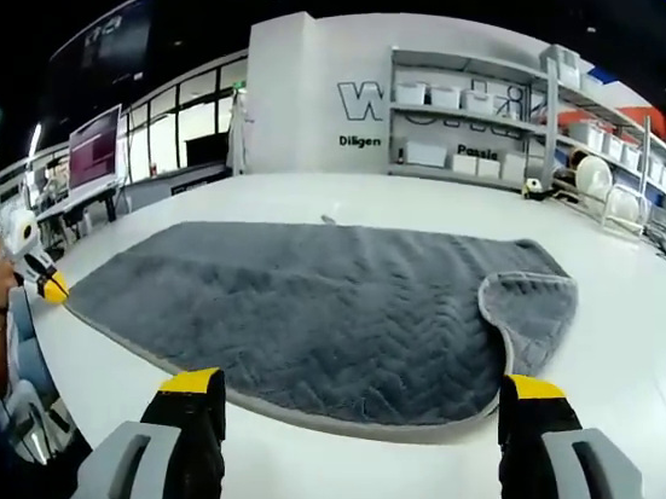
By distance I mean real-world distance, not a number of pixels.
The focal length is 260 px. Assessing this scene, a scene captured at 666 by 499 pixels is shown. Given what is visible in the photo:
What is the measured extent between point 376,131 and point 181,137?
3.400m

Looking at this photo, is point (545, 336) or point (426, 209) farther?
point (426, 209)

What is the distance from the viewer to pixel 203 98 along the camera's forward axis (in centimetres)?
327.4

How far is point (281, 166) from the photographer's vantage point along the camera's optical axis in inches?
109.22

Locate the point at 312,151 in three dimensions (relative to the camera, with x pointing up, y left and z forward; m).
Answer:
(1.103, 0.245, 2.730)

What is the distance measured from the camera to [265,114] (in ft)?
8.334

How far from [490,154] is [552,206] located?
6.246 feet

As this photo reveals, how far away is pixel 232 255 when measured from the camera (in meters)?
0.329

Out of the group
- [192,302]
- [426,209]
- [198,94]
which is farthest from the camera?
[198,94]

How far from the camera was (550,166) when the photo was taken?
154.4cm

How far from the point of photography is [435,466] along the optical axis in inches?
3.59

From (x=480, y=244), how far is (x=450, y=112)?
2.044 m

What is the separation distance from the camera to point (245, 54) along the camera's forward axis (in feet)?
9.187

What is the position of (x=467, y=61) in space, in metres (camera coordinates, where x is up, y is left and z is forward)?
(1.749, -1.157, 1.608)

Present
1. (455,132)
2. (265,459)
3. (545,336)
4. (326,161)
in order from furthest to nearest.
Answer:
(326,161) → (455,132) → (545,336) → (265,459)

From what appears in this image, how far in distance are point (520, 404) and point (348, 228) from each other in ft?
1.192

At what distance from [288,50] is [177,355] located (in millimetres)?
3100

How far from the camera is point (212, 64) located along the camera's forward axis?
2.930 m

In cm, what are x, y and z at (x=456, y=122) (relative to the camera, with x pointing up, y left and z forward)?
(136.5, -126.5, 223.1)

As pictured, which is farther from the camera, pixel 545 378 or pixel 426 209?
pixel 426 209

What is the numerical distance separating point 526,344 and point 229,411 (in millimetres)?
220

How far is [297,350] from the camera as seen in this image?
17.6 cm

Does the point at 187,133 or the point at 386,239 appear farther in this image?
the point at 187,133
